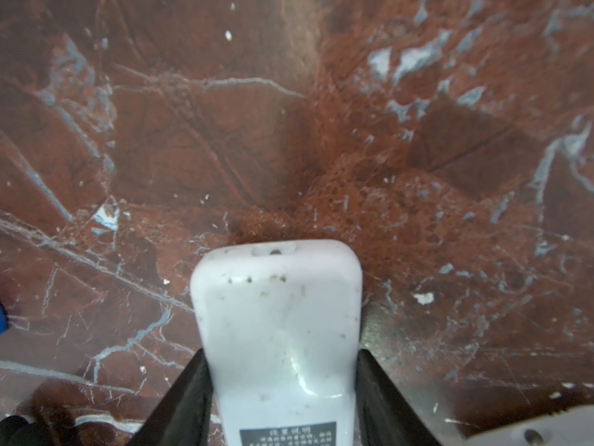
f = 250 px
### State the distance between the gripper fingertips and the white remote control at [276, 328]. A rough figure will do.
3 cm.

